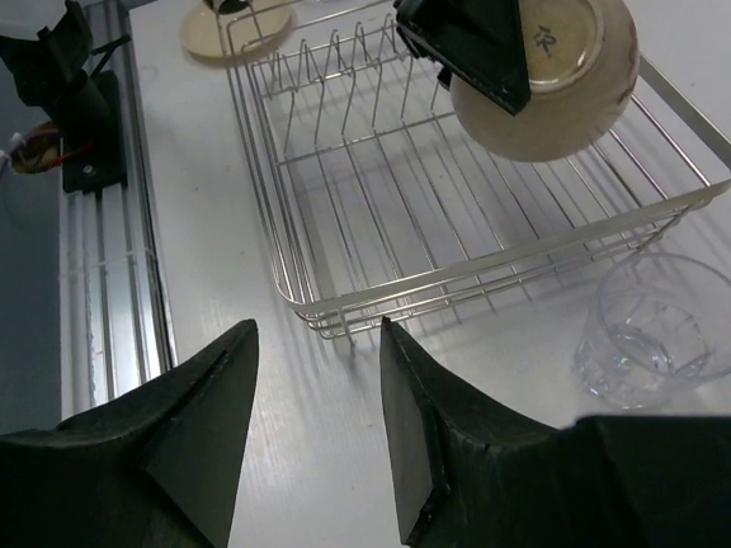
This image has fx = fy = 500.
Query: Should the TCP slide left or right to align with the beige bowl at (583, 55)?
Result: right
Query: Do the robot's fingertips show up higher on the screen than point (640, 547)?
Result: yes
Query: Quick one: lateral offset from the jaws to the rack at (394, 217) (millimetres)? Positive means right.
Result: +58
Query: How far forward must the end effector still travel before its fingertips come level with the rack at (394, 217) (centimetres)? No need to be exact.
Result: 25
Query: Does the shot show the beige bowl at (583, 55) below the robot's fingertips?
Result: no
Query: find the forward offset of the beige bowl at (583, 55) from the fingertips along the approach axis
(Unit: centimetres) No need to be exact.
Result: 19
